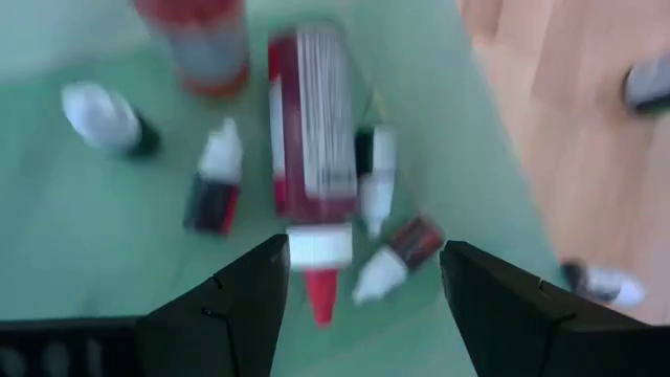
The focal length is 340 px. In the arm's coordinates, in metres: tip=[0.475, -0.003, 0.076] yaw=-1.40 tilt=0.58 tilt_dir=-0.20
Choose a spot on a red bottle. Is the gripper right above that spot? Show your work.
Red bottle: pixel (308, 63)
Spot straight below the gripper: (347, 252)
Gap right in the image ≈ -0.019 m
Gap up in the image ≈ 0.072 m
Image right, in the arm's axes = (cos(yaw), sin(yaw)) = (cos(-1.40), sin(-1.40)) = (0.170, -0.985)
Image up, in the arm's axes = (-sin(yaw), cos(yaw)) = (0.985, 0.170)
Move = gap right × image right + gap up × image up = -0.019 × (0.170, -0.985) + 0.072 × (0.985, 0.170) = (0.068, 0.031) m
New position = tip + move = (0.475, -0.003) + (0.068, 0.031) = (0.543, 0.028) m
Distance to move = √(0.068² + 0.031²) = 0.075 m
Lined up (within 0.02 m)? 0.075 ≥ 0.02, so no
